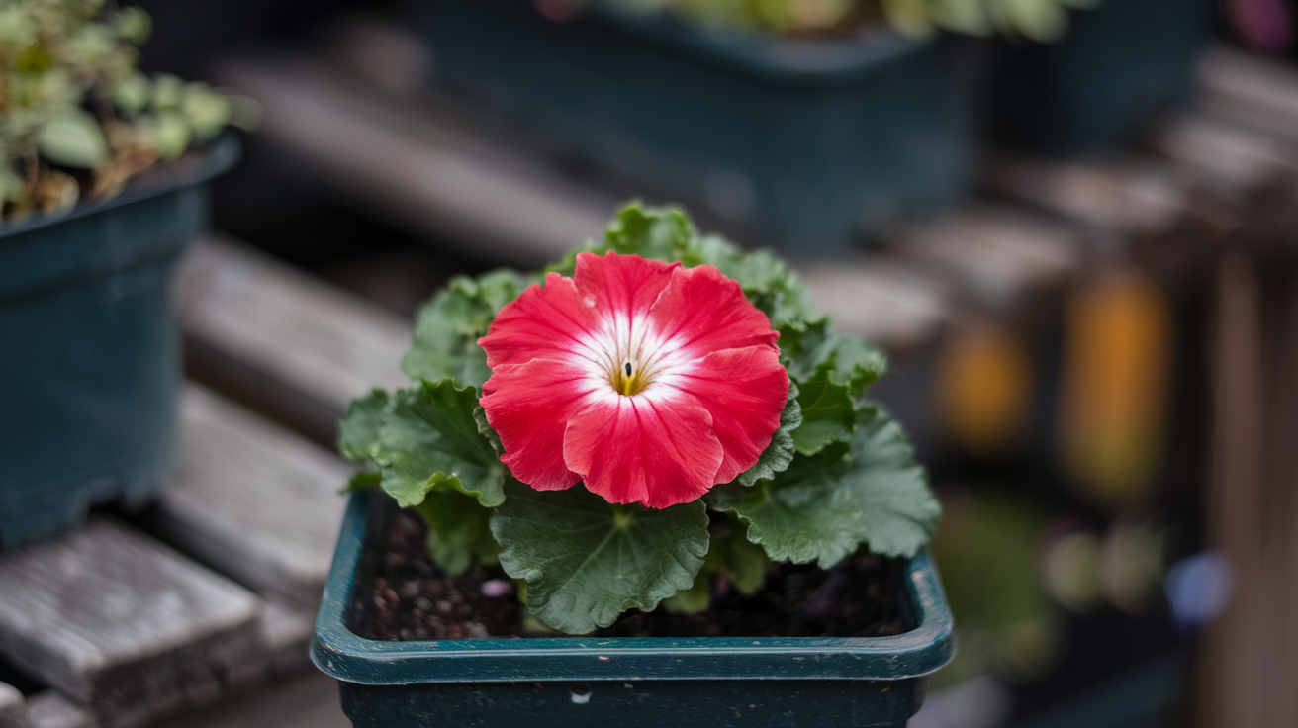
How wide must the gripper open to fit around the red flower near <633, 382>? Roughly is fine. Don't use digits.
five centimetres
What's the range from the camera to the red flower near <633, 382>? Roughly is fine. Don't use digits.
thirty-two centimetres
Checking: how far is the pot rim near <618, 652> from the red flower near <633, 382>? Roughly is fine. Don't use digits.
five centimetres
